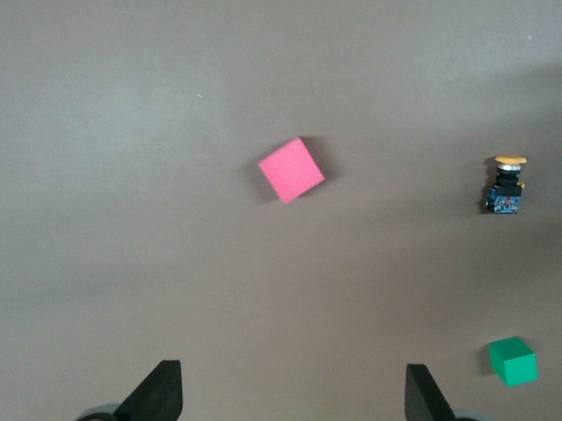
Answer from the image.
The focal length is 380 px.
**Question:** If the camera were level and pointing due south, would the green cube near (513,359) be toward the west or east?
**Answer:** west

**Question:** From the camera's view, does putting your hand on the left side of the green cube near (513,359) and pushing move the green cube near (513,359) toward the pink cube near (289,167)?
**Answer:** no

